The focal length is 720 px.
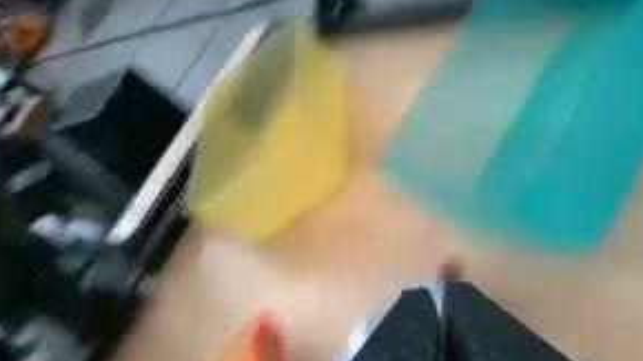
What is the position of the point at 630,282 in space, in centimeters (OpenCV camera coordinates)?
(15.4, 5.1, 34.7)

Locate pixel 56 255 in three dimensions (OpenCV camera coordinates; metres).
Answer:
(-0.249, 0.072, 0.693)

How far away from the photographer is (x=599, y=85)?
13.98 inches

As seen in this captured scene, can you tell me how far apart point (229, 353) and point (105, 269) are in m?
0.281

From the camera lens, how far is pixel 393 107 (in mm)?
626

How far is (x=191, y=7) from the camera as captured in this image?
12.914 ft

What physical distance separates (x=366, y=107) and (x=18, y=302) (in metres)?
0.356

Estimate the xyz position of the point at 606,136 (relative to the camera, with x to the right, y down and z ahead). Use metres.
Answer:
(0.148, -0.023, 0.365)

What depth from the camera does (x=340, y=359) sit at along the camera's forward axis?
0.477 m

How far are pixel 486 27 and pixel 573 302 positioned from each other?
0.191 m

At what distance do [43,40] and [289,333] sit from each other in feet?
14.751

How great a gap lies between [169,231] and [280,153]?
27.1 cm

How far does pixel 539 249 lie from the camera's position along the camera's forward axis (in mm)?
404

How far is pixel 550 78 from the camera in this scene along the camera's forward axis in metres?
0.481

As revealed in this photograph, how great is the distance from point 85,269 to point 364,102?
31.9 cm

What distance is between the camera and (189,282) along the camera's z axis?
729 mm

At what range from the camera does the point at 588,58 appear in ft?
1.545

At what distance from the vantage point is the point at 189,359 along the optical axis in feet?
2.078
